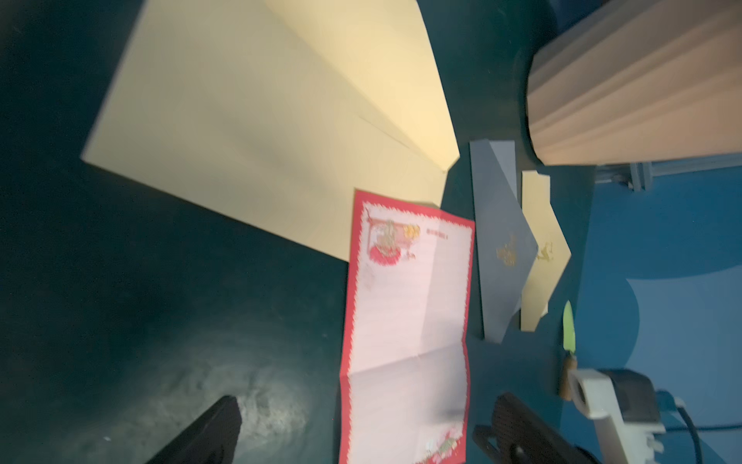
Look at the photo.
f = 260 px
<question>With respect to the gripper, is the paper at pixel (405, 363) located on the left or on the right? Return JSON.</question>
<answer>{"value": "right"}</answer>
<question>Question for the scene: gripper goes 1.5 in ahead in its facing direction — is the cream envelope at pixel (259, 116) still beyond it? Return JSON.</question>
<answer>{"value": true}</answer>
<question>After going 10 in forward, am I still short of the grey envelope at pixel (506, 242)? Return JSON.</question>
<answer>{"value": false}</answer>
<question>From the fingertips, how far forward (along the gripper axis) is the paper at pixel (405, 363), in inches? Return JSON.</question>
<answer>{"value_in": 3.8}</answer>
